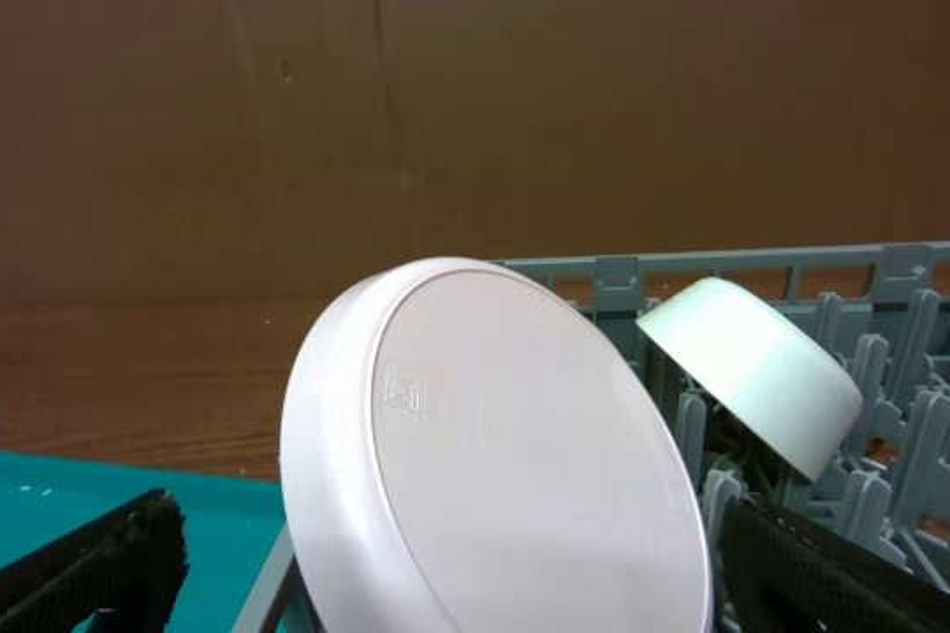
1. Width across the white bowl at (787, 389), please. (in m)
0.049 meters
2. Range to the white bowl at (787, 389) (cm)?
25.3 centimeters
